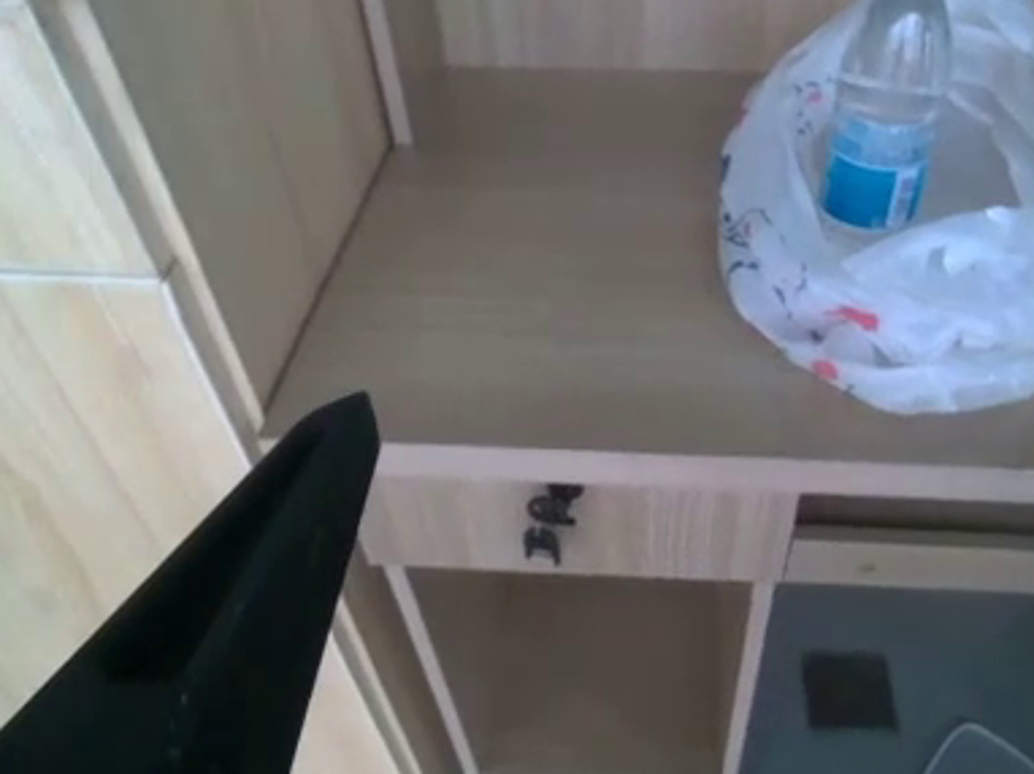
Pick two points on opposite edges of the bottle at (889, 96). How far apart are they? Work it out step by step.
Actual span ≈ 5.8 cm
Endpoints: (839, 86), (940, 106)
Span in the image = √((940 - 839)² + (106 - 86)²) = 103 px
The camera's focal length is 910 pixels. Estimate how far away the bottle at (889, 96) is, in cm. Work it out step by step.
Distance from the camera = focal length × actual span / span in the image = 910 × 5.8 / 103 = 51.2 cm
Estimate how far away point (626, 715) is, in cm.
98.1
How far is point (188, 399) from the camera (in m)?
0.492
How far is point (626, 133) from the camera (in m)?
0.714
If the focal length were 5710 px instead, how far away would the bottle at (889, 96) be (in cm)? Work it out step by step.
Distance from the camera = focal length × actual span / span in the image = 5710 × 5.8 / 103 = 321.5 cm
